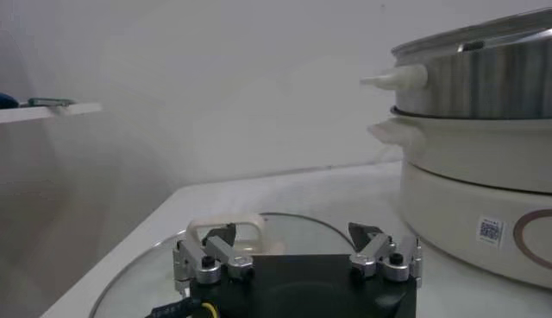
what is distance of pixel 60,286 to the camera
Use centimeters.
76.7 centimetres, roughly.
At what distance from the camera does pixel 80,98 appear? Use centimeters.
Around 62.7 centimetres.
Please report the distance between the lens and pixel 424,114. Use centimeters.
Close to 28.3 centimetres.
Report the depth difference of pixel 15,276 with respect to pixel 335,155. Use centimeters.
It's 11.6 centimetres deeper.
Please tell me whether pixel 167,289 or pixel 58,186 is farther from the camera.
Pixel 58,186 is the more distant one.
